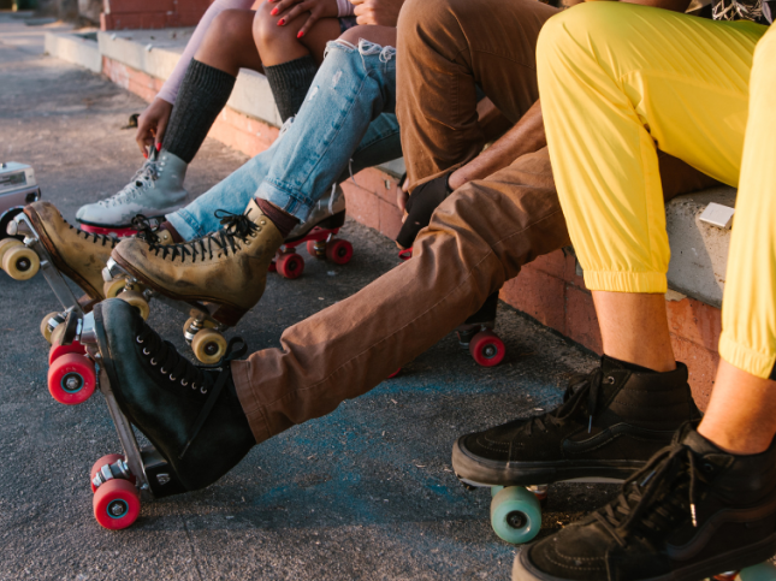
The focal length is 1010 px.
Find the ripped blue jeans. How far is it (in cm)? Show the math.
Pixel: (314, 142)
Edge pixels: (188, 241), (395, 72)
Apparent span = √((395 − 188)² + (241 − 72)²) = 267 px
True span ≈ 40.6 cm
Distance from the camera = focal length × true span / apparent span = 1010 × 40.6 / 267 = 153.6 cm
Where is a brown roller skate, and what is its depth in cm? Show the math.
Pixel: (201, 276)
Edge pixels: (118, 296), (283, 242)
Apparent span = √((283 − 118)² + (296 − 242)²) = 174 px
True span ≈ 26.0 cm
Distance from the camera = focal length × true span / apparent span = 1010 × 26.0 / 174 = 150.9 cm
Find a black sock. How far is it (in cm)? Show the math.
Pixel: (195, 108)
Edge pixels: (175, 155), (214, 66)
Apparent span = √((214 − 175)² + (155 − 66)²) = 97 px
True span ≈ 18.3 cm
Distance from the camera = focal length × true span / apparent span = 1010 × 18.3 / 97 = 190.5 cm
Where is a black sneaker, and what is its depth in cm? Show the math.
Pixel: (582, 431)
Edge pixels: (456, 473), (691, 395)
Apparent span = √((691 − 456)² + (473 − 395)²) = 248 px
True span ≈ 28.0 cm
Distance from the camera = focal length × true span / apparent span = 1010 × 28.0 / 248 = 114.0 cm
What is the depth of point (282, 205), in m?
1.521
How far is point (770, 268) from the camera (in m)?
0.933
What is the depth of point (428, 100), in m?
1.412
